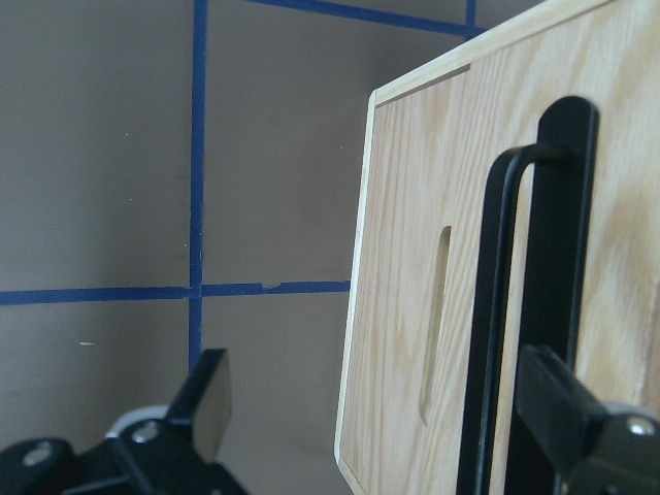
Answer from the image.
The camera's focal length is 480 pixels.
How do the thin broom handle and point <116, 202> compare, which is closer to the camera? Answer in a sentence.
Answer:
I don't see the thin broom handle anywhere in the frame.
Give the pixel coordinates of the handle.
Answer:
<484, 340>
